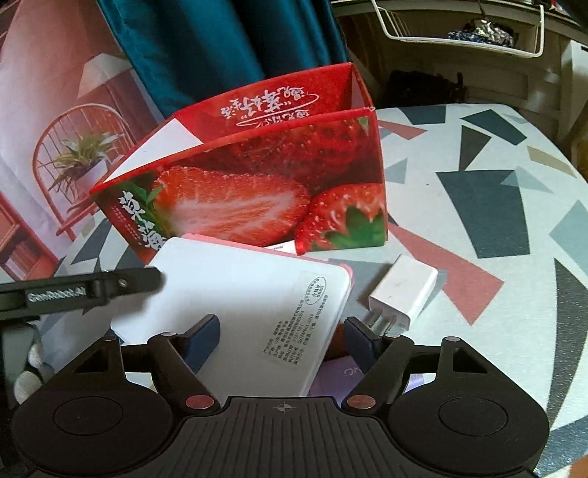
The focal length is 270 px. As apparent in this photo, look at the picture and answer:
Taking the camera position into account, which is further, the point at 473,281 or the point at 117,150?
the point at 117,150

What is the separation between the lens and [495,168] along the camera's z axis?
0.258 m

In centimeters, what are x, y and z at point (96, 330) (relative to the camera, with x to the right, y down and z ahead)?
(-23.9, 9.3, 28.7)

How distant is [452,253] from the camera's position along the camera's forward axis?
20.9 cm

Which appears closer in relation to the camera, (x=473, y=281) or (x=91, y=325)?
(x=473, y=281)

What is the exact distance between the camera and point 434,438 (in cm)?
4.0

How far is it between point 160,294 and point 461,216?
0.279m

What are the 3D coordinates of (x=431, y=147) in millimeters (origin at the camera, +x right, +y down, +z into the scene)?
(213, -156, 325)

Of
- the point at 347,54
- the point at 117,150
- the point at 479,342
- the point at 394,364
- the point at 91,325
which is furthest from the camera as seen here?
the point at 117,150

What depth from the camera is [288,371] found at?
0.127 meters

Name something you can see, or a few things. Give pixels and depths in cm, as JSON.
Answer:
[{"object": "white plug charger", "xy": [404, 290], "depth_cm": 18.0}, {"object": "round table", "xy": [496, 228], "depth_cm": 20.6}]

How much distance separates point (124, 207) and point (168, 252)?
114 mm

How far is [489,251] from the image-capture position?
0.195m

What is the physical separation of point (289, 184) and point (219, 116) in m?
0.265

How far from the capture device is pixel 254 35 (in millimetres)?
401

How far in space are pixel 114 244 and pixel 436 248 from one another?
1.562ft

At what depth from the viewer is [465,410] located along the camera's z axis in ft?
0.148

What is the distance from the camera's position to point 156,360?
75 mm
